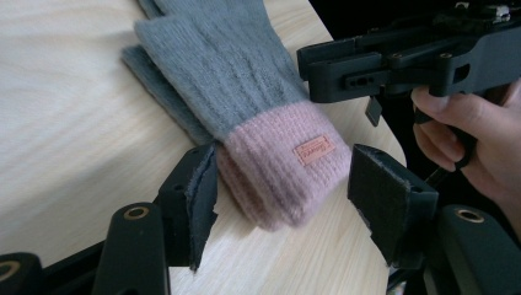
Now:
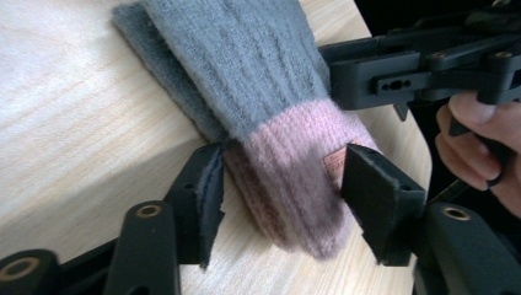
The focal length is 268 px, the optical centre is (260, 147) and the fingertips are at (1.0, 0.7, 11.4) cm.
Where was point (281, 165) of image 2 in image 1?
[253, 154]
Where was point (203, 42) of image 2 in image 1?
[189, 70]
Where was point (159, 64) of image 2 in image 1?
[158, 89]
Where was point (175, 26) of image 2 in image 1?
[167, 60]
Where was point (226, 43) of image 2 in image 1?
[207, 69]
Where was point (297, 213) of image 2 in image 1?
[270, 189]
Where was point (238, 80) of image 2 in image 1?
[218, 96]
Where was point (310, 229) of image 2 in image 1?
[281, 201]
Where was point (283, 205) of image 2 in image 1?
[258, 185]
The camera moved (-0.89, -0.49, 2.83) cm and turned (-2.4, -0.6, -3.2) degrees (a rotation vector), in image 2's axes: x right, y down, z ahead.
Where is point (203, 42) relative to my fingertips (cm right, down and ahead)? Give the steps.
In image 1: (189, 70)
Lens distortion: small
Corrected for the turn = (189, 70) rotated by (2.4, 0.6, 3.2) degrees = (196, 54)
Shift in y = 54 - 42 = 12 px
Pixels from centre = 54 - 147 = -93 px
Depth = (focal length × move down - pixels from centre × move ahead) / shift = (268 × (-0.49) - (-93) × 2.83) / 12 = (-131.32 - (-263.19)) / 12 = 131.87 / 12 = 11.0 cm
Right of the camera = (x - centre x) × depth / focal length = (203 - 260) × 11.0 / 268 = -2.3 cm
Down from the camera = (y - centre y) × depth / focal length = (42 - 147) × 11.0 / 268 = -4.3 cm
From the fingertips = (right, down, depth) - fingertips = (-2.3, -4.3, 11.0) - (1.0, 0.7, 11.4) = (-3.3, -5.0, -0.4) cm
Would closing now pinch that exact spot? no
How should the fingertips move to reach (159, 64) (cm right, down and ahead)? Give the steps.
In image 1: (158, 89)
Lens distortion: small
Corrected for the turn = (158, 89) rotated by (2.4, 0.6, 3.2) degrees = (164, 72)
Shift in y = 72 - 64 = 8 px, too small to triangulate
Depth by eye ≈ 10.1 cm
Right of the camera = (x - centre x) × depth / focal length = (159 - 260) × 10.1 / 268 = -3.8 cm
Down from the camera = (y - centre y) × depth / focal length = (64 - 147) × 10.1 / 268 = -3.1 cm
From the fingertips = (right, down, depth) - fingertips = (-3.8, -3.1, 10.1) - (1.0, 0.7, 11.4) = (-4.8, -3.8, -1.3) cm
Would closing now pinch that exact spot? no
